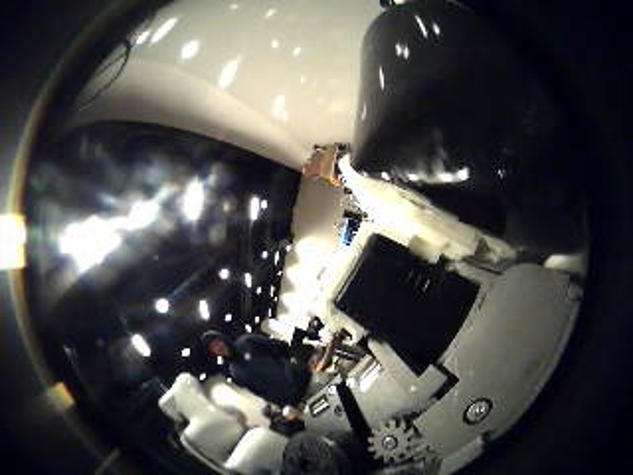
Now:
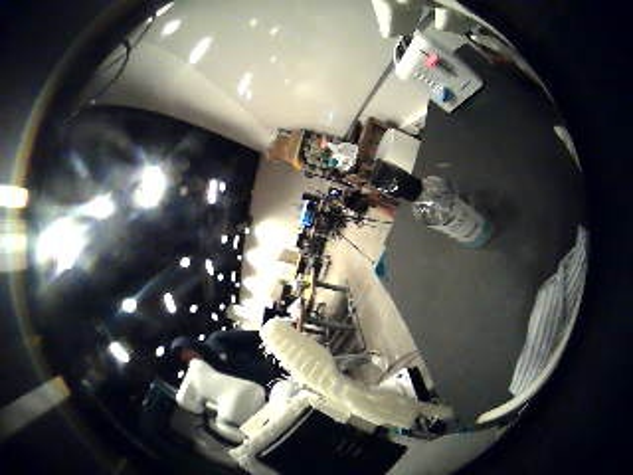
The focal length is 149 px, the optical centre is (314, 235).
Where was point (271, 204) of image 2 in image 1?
[314, 222]
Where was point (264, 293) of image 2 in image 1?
[301, 310]
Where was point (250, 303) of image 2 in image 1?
[286, 319]
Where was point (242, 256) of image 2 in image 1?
[282, 272]
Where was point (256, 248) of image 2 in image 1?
[296, 264]
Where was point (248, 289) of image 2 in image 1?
[285, 305]
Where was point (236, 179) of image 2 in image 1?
[277, 195]
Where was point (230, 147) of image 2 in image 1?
[271, 167]
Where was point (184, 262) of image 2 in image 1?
[224, 272]
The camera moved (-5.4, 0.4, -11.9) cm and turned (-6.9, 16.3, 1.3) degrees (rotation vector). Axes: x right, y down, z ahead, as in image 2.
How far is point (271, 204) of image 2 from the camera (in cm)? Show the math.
In image 1: (314, 222)
Lens distortion: small
With the camera's turn undone = (314, 222) rotated by (6.9, -16.3, -1.3) degrees = (269, 203)
Shift in x = 269 - 271 = -2 px, too small to triangulate
Depth ≈ 601.9 cm
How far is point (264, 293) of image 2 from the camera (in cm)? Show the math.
In image 1: (301, 310)
Lens distortion: small
With the camera's turn undone = (301, 310) rotated by (6.9, -16.3, -1.3) degrees = (259, 293)
Shift in x = 259 - 264 = -5 px, too small to triangulate
Depth ≈ 680.7 cm
